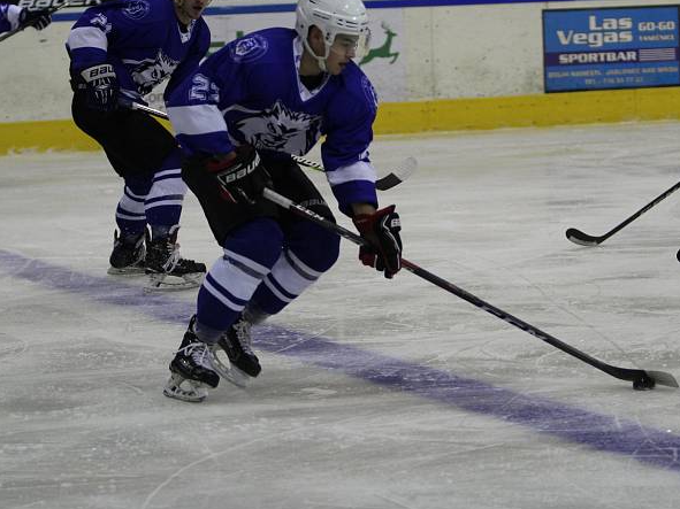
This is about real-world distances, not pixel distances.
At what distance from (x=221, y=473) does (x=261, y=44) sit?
4.16 ft

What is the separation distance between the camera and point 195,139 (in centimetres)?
599

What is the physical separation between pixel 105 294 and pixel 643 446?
12.9 ft

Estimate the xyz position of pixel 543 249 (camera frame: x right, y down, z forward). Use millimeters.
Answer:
(686, -15, 10171)

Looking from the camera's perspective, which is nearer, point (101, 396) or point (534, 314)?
point (101, 396)

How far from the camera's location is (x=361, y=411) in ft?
19.3

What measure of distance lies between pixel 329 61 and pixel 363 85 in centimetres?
26

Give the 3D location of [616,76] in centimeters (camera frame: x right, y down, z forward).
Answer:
(186, -120, 2029)

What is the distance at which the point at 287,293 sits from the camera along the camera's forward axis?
6556 millimetres

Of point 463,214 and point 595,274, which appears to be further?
point 463,214

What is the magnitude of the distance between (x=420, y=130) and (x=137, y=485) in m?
15.0

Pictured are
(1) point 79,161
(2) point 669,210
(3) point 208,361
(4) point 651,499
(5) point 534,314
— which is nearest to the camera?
(4) point 651,499

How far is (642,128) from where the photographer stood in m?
19.4

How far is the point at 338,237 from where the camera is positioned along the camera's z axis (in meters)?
6.40

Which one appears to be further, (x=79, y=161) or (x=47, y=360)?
(x=79, y=161)

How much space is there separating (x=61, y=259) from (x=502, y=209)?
2.42 meters

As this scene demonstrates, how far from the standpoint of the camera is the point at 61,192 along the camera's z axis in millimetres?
14696

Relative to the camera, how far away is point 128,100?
9.66 metres

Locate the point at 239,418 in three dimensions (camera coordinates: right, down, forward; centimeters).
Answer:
(-19, 32, 582)

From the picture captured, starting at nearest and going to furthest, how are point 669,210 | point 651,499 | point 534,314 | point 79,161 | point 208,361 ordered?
1. point 651,499
2. point 208,361
3. point 534,314
4. point 669,210
5. point 79,161

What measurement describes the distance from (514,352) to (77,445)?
5.62 ft

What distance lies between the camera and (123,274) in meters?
9.71

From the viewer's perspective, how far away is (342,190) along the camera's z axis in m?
6.21
